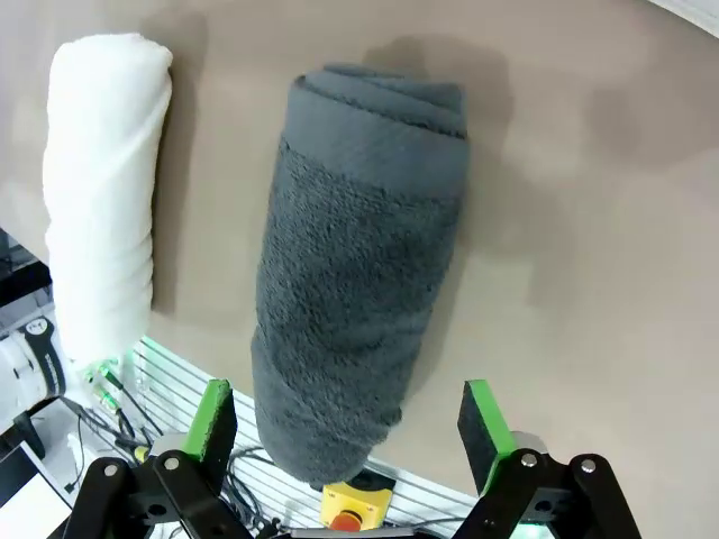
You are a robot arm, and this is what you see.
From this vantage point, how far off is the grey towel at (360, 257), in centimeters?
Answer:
13.8
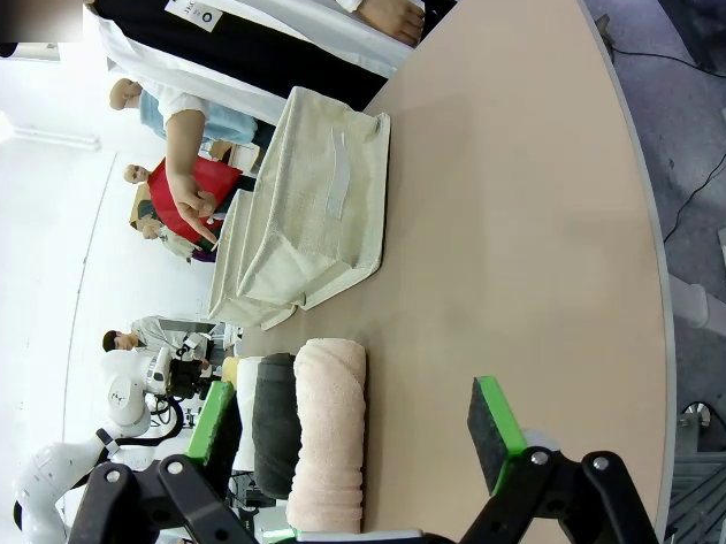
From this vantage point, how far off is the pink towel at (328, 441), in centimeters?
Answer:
39.2
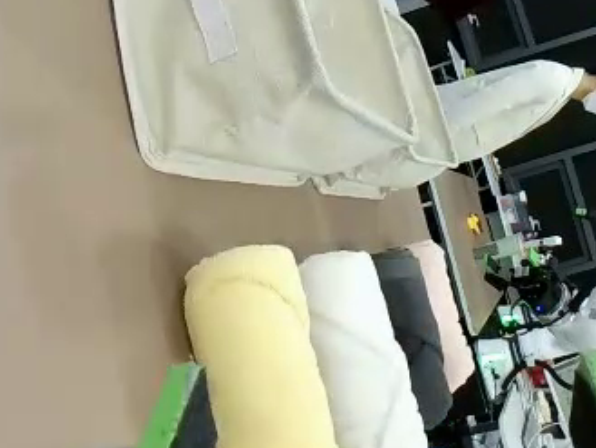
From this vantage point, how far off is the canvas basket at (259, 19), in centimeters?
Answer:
39.4
